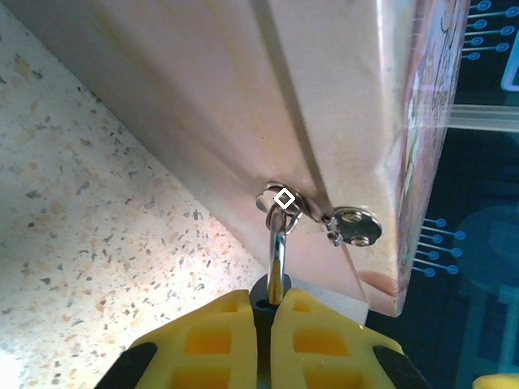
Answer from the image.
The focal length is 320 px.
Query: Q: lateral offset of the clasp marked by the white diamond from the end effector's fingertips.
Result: Right by 0.5 centimeters.
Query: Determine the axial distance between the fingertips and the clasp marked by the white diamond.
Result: 0.9 centimeters.
